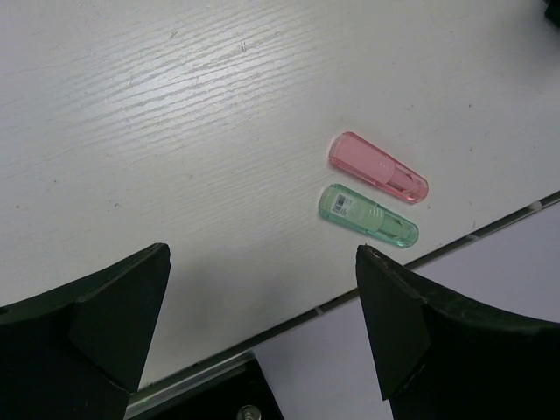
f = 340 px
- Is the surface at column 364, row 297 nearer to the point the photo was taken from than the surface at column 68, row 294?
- No.
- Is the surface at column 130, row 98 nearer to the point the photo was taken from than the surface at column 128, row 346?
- No.
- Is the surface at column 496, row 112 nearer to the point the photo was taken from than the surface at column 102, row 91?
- No.
